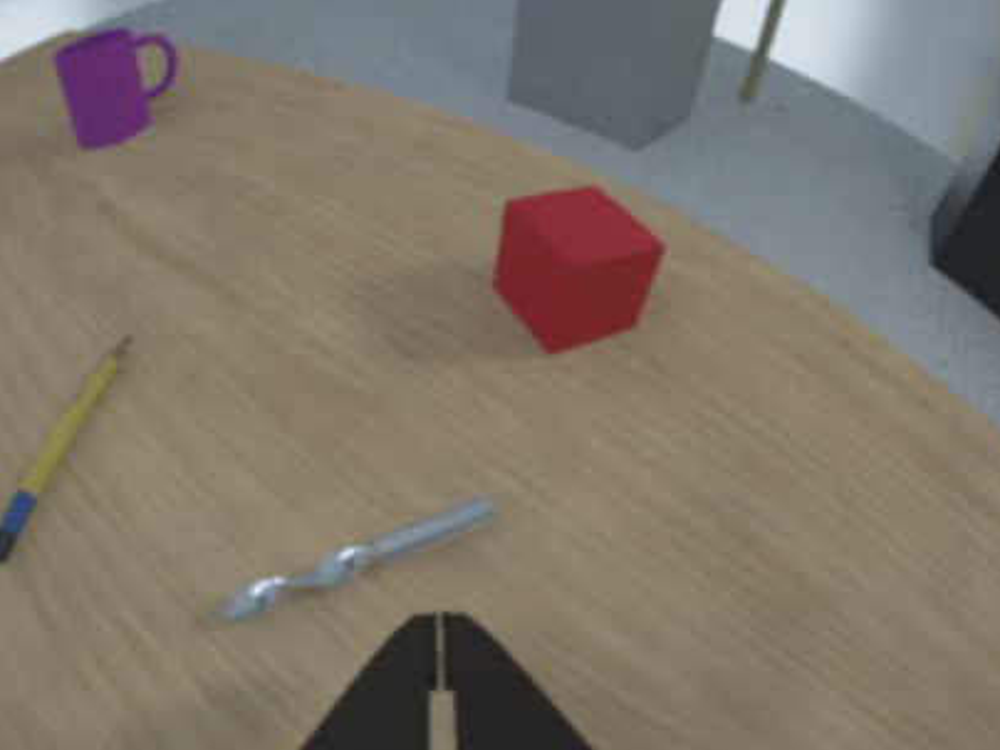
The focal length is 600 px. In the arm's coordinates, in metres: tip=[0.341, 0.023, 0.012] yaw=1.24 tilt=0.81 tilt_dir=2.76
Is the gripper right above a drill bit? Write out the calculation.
Drill bit: pixel (365, 558)
Spot straight below the gripper: (433, 655)
Gap right in the image ≈ -0.024 m
Gap up in the image ≈ 0.032 m
Image right, in the arm's axes = (cos(yaw), sin(yaw)) = (cos(1.24), sin(1.24)) = (0.325, 0.946)
Image up, in the arm's axes = (-sin(yaw), cos(yaw)) = (-0.946, 0.325)
Move = gap right · image right + gap up · image up = -0.024 · (0.325, 0.946) + 0.032 · (-0.946, 0.325) = (-0.038, -0.012) m
Goal = tip + move = (0.341, 0.023) + (-0.038, -0.012) = (0.303, 0.011) m
Distance to move = √((-0.038)² + (-0.012)²) = 0.040 m
Lined up (within 0.02 m)? 0.040 ≥ 0.02, so no
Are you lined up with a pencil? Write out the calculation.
Pencil: pixel (53, 456)
Spot straight below the gripper: (433, 655)
Gap right in the image ≈ -0.163 m
Gap up in the image ≈ 0.073 m
Image right, in the arm's axes = (cos(yaw), sin(yaw)) = (cos(1.24), sin(1.24)) = (0.325, 0.946)
Image up, in the arm's axes = (-sin(yaw), cos(yaw)) = (-0.946, 0.325)
Move = gap right · image right + gap up · image up = -0.163 · (0.325, 0.946) + 0.073 · (-0.946, 0.325) = (-0.122, -0.130) m
Goal = tip + move = (0.341, 0.023) + (-0.122, -0.130) = (0.219, -0.107) m
Distance to move = √((-0.122)² + (-0.130)²) = 0.178 m
Lined up (within 0.02 m)? 0.178 ≥ 0.02, so no
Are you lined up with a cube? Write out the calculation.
Cube: pixel (575, 266)
Spot straight below the gripper: (433, 655)
Gap right in the image ≈ 0.058 m
Gap up in the image ≈ 0.138 m
Image right, in the arm's axes = (cos(yaw), sin(yaw)) = (cos(1.24), sin(1.24)) = (0.325, 0.946)
Image up, in the arm's axes = (-sin(yaw), cos(yaw)) = (-0.946, 0.325)
Move = gap right · image right + gap up · image up = 0.058 · (0.325, 0.946) + 0.138 · (-0.946, 0.325) = (-0.112, 0.100) m
Goal = tip + move = (0.341, 0.023) + (-0.112, 0.100) = (0.229, 0.123) m
Distance to move = √((-0.112)² + 0.100²) = 0.150 m
Lined up (within 0.02 m)? 0.150 ≥ 0.02, so no
